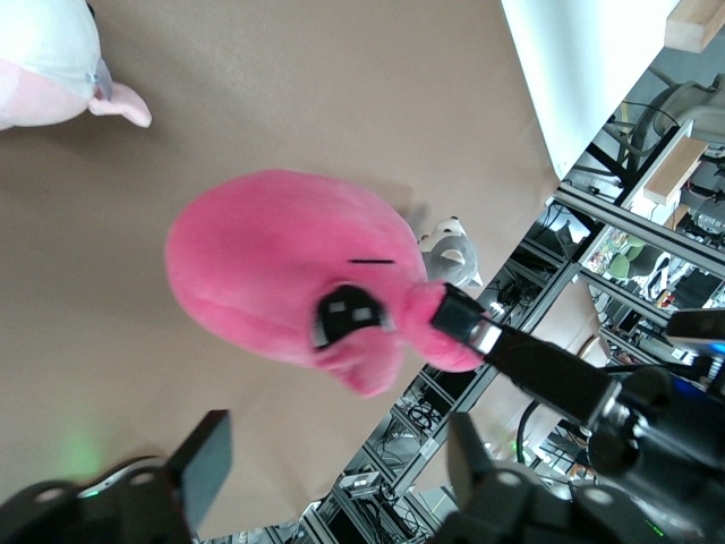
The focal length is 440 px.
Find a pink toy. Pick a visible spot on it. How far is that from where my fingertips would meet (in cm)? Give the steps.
Where the fingertips would meet: pixel (338, 442), depth ≈ 16.4 cm
Pink toy: pixel (298, 266), depth ≈ 29.8 cm
Forward = object depth - fingertip depth = 29.8 - 16.4 = 13.4 cm
Right of the fingertips ≈ -3.5 cm
Down from the fingertips ≈ -6.9 cm
Total distance = √(forward² + right² + down²) = √(13.4² + (-3.5)² + (-6.9)²) = 15.5 cm
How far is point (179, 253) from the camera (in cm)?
31.1
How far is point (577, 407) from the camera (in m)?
0.247
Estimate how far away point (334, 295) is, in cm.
29.4
